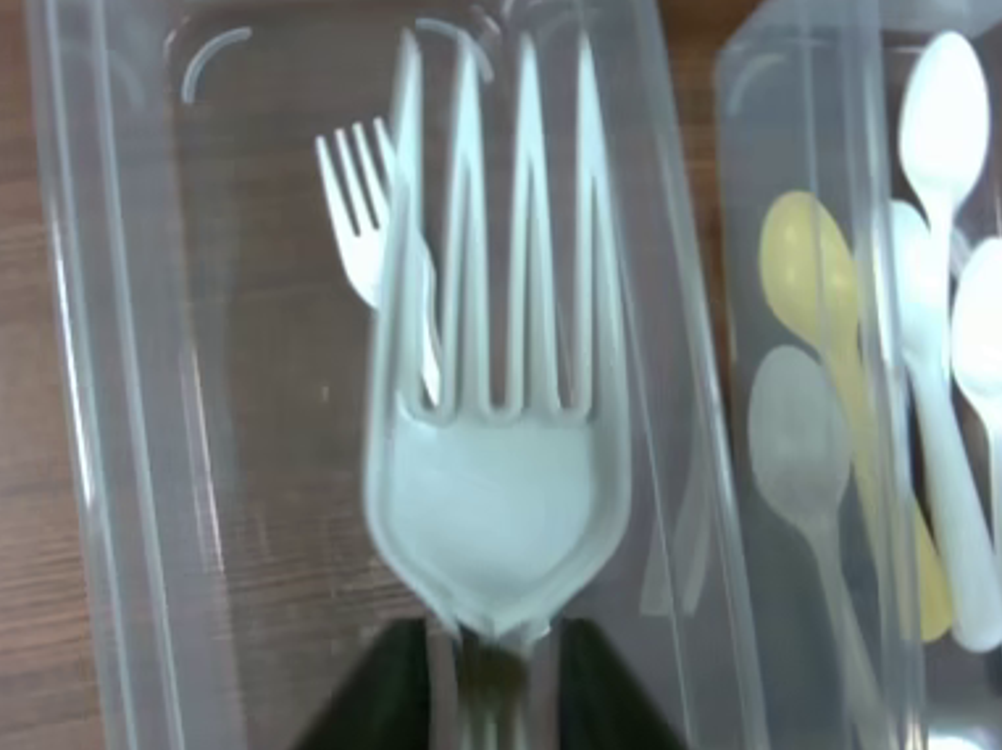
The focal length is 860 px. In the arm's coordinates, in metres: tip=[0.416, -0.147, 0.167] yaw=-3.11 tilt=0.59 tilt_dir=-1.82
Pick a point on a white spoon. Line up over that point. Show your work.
White spoon: at (800, 432)
Going straight down, the gripper lands at: (394, 522)
Gap right in the picture ≈ 0.138 m
Gap up in the picture ≈ 0.030 m
Picture right, in the arm's axes = (cos(yaw), sin(yaw)) = (cos(-3.11), sin(-3.11)) = (-1.000, -0.032)
Picture up, in the arm's axes = (-sin(yaw), cos(yaw)) = (0.032, -1.000)
Move = gap right · picture right + gap up · picture up = 0.138 · (-1.000, -0.032) + 0.030 · (0.032, -1.000) = (-0.137, -0.034) m
New position = tip + move = (0.416, -0.147) + (-0.137, -0.034) = (0.279, -0.181) m
Length of the move = √((-0.137)² + (-0.034)²) = 0.141 m
Lined up to begin with (within 0.02 m)? 0.141 ≥ 0.02, so no
